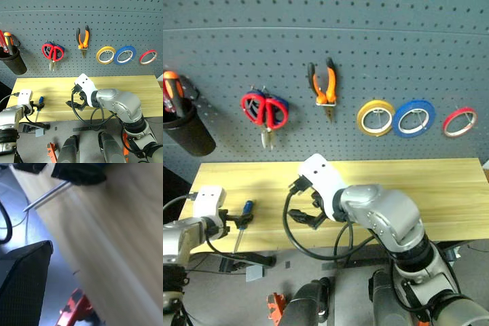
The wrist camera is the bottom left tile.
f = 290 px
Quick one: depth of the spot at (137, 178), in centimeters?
34 centimeters
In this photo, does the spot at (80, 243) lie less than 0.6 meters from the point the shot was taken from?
yep
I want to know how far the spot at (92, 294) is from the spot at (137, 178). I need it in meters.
0.15 meters
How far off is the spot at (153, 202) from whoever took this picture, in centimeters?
32 centimeters
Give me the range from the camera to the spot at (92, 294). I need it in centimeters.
31 centimeters
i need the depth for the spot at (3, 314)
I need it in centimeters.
7 centimeters
